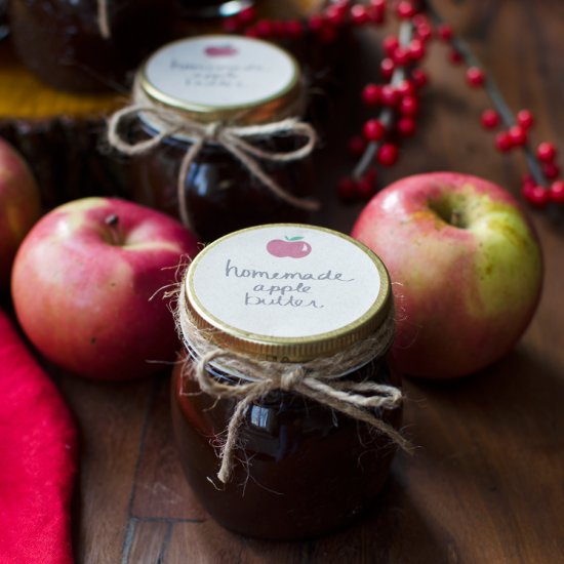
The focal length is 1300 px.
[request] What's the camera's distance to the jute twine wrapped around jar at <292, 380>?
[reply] From where the picture was taken, the jute twine wrapped around jar at <292, 380> is about 41.1 cm away.
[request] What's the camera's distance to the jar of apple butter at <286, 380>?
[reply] From where the picture was taken, the jar of apple butter at <286, 380> is about 41.2 cm away.
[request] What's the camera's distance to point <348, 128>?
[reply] From where the picture was taken, point <348, 128> is about 71.5 cm away.
